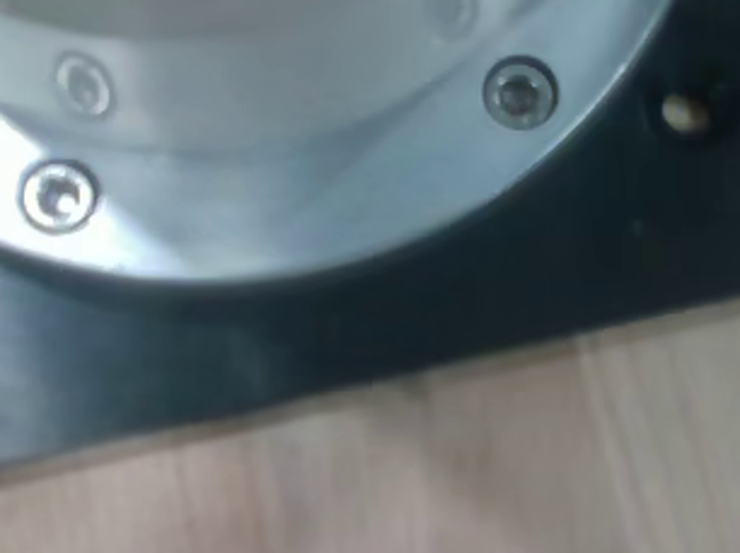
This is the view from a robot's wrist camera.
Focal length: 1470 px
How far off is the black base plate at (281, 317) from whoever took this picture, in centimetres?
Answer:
About 17.6 centimetres.
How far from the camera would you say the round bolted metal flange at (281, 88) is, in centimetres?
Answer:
Looks like 16.2 centimetres.
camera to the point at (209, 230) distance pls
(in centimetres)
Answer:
16.7 centimetres from the camera.
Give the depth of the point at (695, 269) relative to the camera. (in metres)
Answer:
Depth: 0.175 metres.
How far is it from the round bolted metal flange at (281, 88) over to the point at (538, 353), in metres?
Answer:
Approximately 0.045 metres.
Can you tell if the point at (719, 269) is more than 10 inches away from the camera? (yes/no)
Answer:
no
